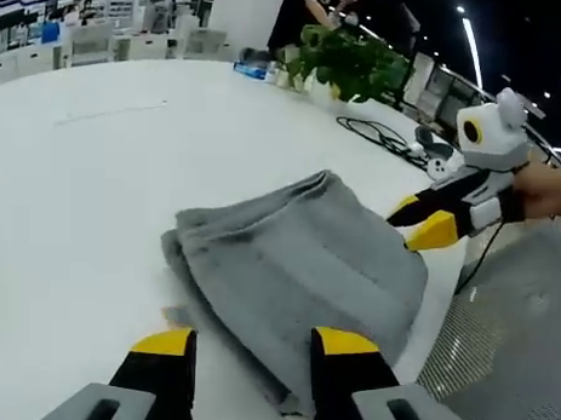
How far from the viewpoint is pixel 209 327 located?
0.528ft

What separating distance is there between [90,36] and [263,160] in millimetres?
2723

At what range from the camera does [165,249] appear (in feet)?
0.560

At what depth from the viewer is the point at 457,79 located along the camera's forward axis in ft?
15.378

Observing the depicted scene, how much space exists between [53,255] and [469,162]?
1.398 feet

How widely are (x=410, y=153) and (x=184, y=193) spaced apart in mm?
634

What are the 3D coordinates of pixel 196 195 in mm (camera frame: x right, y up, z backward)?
(-89, 16, -265)

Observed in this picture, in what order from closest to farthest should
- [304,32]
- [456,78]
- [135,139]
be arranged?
1. [135,139]
2. [304,32]
3. [456,78]

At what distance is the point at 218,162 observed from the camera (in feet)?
1.080

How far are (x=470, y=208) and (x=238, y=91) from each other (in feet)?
2.128

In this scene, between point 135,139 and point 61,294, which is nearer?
point 61,294

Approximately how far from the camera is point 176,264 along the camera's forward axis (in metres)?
0.169

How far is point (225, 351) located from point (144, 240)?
11.6 cm

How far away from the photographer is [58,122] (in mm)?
299

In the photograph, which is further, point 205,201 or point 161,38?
point 161,38

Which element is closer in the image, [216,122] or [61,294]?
[61,294]

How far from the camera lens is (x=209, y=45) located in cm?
234.8

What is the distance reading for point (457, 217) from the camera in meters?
0.191

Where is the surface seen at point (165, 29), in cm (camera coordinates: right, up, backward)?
(-142.3, 232.9, -244.5)

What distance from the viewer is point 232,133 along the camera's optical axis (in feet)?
1.366

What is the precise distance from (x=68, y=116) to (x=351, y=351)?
1.697 feet

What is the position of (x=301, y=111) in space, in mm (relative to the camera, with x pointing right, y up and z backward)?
(58, 265, -660)

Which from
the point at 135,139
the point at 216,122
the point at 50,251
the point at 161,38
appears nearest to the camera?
the point at 50,251
